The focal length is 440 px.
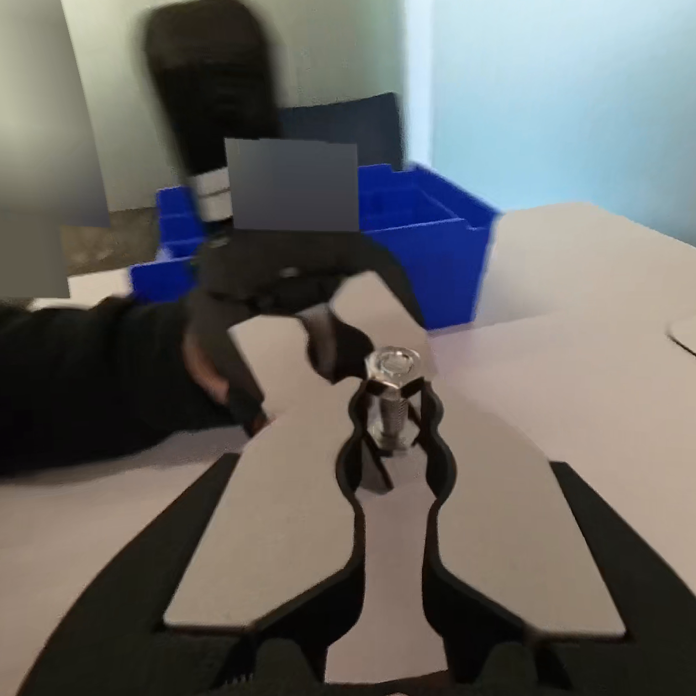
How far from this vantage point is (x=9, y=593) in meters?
0.235

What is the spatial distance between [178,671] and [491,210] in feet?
1.227

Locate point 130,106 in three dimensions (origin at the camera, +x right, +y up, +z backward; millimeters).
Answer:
(-491, 537, -1189)

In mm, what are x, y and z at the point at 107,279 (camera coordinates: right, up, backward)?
(-281, 73, -584)

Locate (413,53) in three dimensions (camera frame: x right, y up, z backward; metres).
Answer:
(0.179, 0.723, -1.234)

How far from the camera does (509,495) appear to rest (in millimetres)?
77

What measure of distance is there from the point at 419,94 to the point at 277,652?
4.619ft

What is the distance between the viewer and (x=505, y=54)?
35.34 inches

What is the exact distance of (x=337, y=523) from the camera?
7.4cm

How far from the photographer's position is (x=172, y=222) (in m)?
0.507

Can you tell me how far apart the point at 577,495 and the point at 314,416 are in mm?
58

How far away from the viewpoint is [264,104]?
0.595ft

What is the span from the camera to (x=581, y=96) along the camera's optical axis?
71.3 cm

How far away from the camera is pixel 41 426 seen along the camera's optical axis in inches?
11.41

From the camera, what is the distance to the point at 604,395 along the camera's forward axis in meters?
0.312
